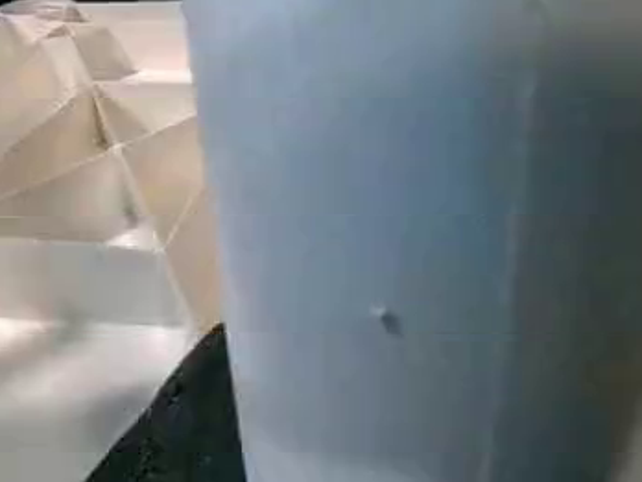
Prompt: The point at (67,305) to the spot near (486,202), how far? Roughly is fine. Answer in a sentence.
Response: It comes to 10 inches.

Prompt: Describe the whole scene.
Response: A smooth, pale bluish-grey surface fills much of the view, with a small raised bump on it and a darker area to its right. On the left is a cream-white faceted surface with angular ridges, and a black patch shows near the bottom between the two.

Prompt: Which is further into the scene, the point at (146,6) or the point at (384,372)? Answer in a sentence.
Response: The point at (146,6), it's more distant.

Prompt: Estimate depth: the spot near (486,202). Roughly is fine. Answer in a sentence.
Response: It's about 2 inches away.

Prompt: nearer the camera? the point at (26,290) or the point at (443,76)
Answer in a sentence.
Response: The closer one is the point at (443,76).

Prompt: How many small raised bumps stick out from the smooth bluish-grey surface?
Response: There is one small raised bump.

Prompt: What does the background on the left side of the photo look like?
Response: It is a cream-white surface made of angular facets with raised ridges.

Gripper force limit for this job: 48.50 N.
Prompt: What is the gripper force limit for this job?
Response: The gripper force limit is 48.50 N.

